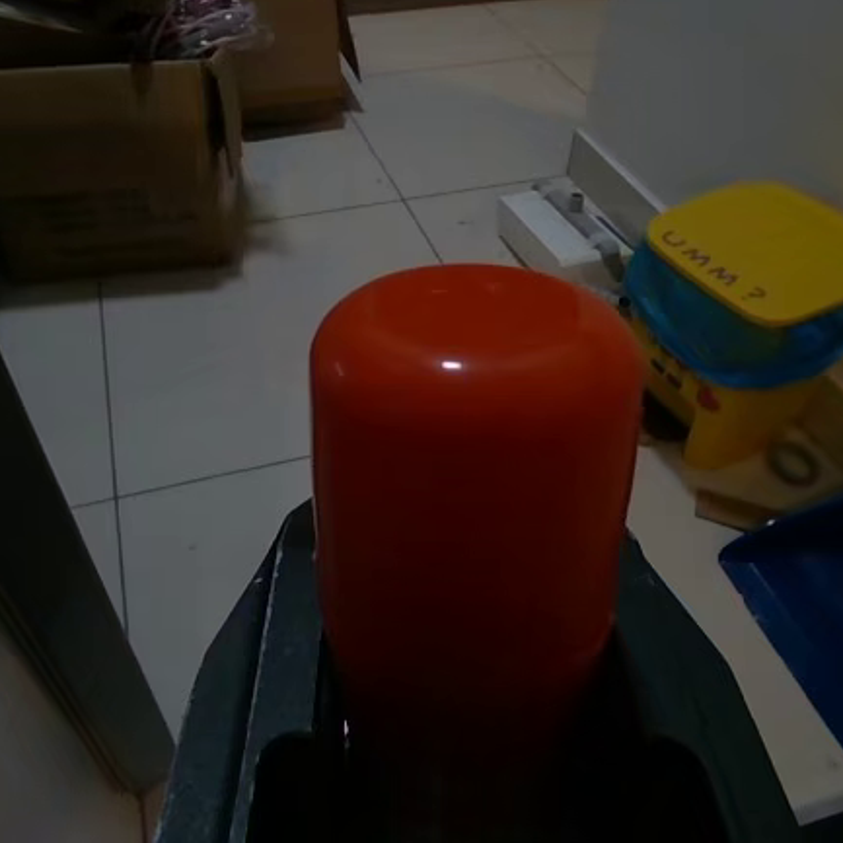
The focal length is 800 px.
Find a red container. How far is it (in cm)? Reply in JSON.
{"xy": [437, 448], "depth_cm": 5.8}
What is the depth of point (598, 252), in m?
1.19
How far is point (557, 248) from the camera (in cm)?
119.7
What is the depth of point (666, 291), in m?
0.91
